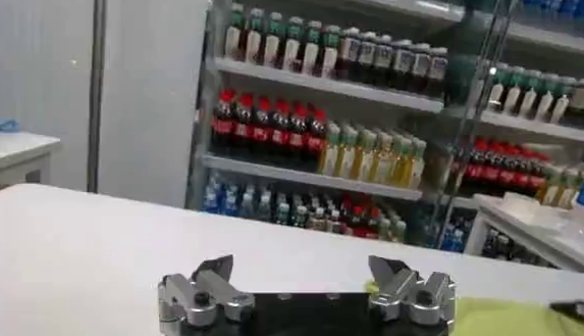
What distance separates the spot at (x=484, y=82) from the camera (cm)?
119.6 cm
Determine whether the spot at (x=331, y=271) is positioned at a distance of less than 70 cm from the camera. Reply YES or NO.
YES
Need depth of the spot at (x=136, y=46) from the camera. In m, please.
1.700 m
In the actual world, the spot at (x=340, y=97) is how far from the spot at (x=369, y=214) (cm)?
57.5 cm
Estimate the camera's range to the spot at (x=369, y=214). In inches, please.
54.9 in
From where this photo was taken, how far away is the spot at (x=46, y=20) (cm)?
164.6 cm
